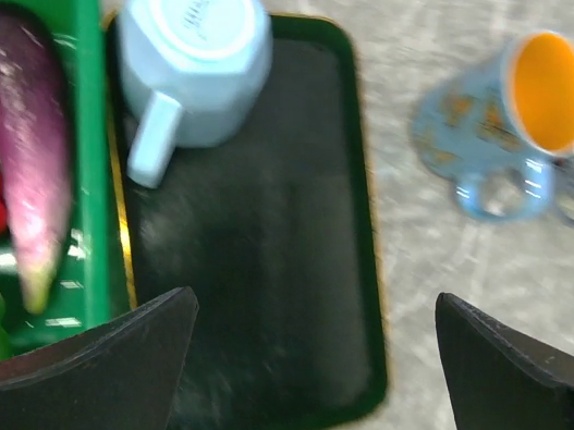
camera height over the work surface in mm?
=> approximately 322 millimetres
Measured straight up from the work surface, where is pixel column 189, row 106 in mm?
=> approximately 86 millimetres
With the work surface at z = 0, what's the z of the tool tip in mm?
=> approximately 182 millimetres
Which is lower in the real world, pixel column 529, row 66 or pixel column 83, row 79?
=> pixel column 83, row 79
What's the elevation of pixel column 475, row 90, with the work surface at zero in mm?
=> approximately 86 millimetres
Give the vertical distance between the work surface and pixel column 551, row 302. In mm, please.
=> approximately 0 millimetres
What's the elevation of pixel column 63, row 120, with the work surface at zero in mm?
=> approximately 39 millimetres
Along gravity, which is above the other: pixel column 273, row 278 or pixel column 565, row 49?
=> pixel column 565, row 49
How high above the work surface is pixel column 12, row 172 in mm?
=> approximately 37 millimetres
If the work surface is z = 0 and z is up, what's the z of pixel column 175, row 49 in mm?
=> approximately 113 millimetres
